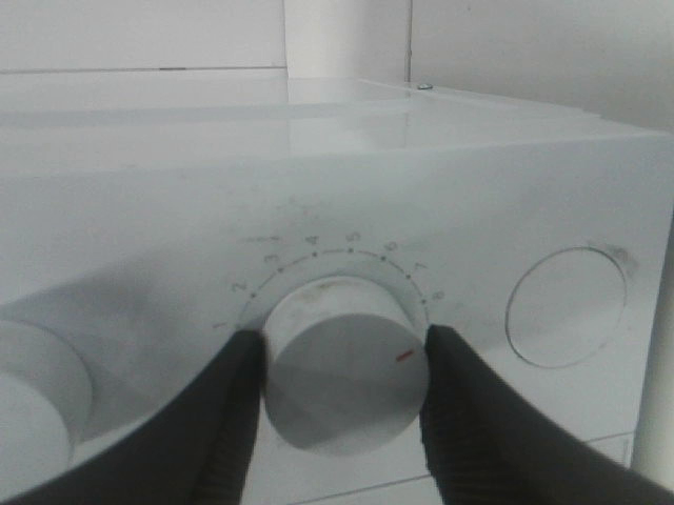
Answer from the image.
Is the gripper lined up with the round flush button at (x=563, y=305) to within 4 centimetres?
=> nope
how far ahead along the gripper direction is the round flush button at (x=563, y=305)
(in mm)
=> 20
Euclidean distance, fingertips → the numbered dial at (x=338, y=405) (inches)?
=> 0.4
